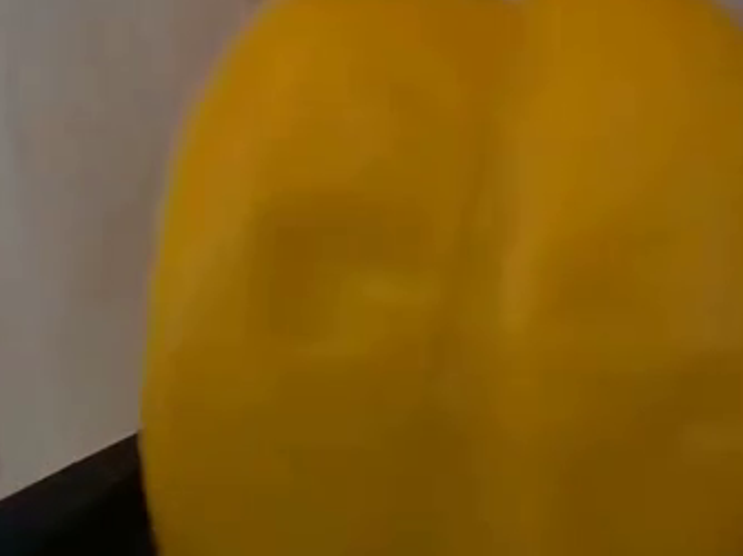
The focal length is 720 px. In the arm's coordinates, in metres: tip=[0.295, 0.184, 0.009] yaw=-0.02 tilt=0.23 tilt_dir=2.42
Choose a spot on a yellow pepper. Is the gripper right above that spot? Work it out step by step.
Yellow pepper: at (474, 348)
Where the gripper would land: (468, 458)
Error right in the picture ≈ 0.003 m
Error up in the picture ≈ 0.025 m
Picture right, in the arm's axes = (cos(yaw), sin(yaw)) = (cos(-0.02), sin(-0.02)) = (1.000, -0.020)
Picture up, in the arm's axes = (-sin(yaw), cos(yaw)) = (0.020, 1.000)
Move = error right × picture right + error up × picture up = 0.003 × (1.000, -0.020) + 0.025 × (0.020, 1.000) = (0.004, 0.025) m
New position = tip + move = (0.295, 0.184) + (0.004, 0.025) = (0.299, 0.209) m
Distance to move = √(0.004² + 0.025²) = 0.025 m
Lined up (within 0.02 m)? 0.025 ≥ 0.02, so no
